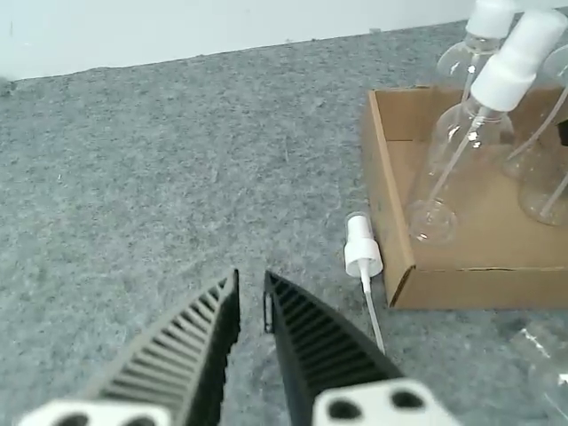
<question>So how far is the spot at pixel column 178, row 35 from the spot at pixel column 506, row 111 in m? No need to be exact. Tell me briefly.</question>
<answer>Best guess: 0.35m.</answer>
<question>Which object, the spot at pixel column 215, row 173 or the spot at pixel column 484, row 315, has more distance to the camera? Answer in a sentence.</question>
<answer>The spot at pixel column 215, row 173 is the farther one.</answer>
<question>How far is the spot at pixel column 395, row 287 from me, looking through this camera in m? No need to be exact. Tell me briefly.</question>
<answer>Approximately 0.23m.</answer>
<question>closer to camera: the spot at pixel column 101, row 327 or the spot at pixel column 506, row 111? Tell me briefly.</question>
<answer>Closer: the spot at pixel column 506, row 111</answer>
<question>Farther one, the spot at pixel column 337, row 276 or the spot at pixel column 178, row 35? Answer in a sentence.</question>
<answer>The spot at pixel column 178, row 35 is farther.</answer>
<question>how far between the spot at pixel column 337, row 276 and the spot at pixel column 395, row 287
(in m) No need to be exact. Tell me briefly.</question>
<answer>About 0.05m.</answer>
